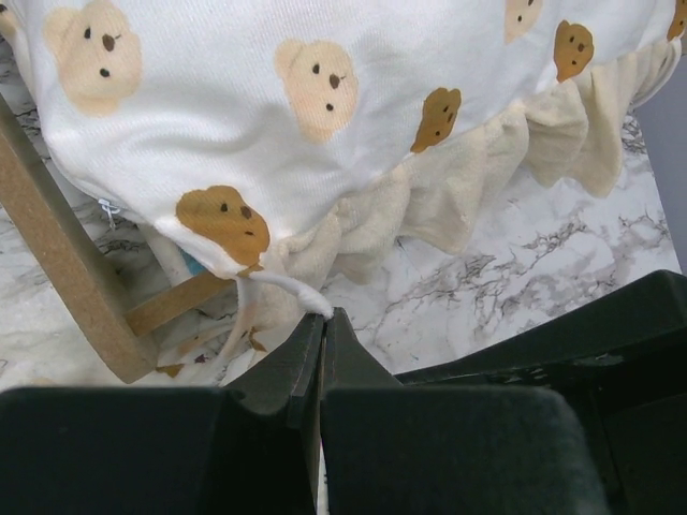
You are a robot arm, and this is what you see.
pixel (227, 371) distance from lens: 31.5 centimeters
camera range to pixel (408, 229): 29.7 centimeters
viewer distance to pixel (466, 55): 21.0 centimeters
sensor-to-pixel (34, 203) distance: 15.3 centimeters
closest to lens, pixel (534, 32) or pixel (461, 265): pixel (534, 32)
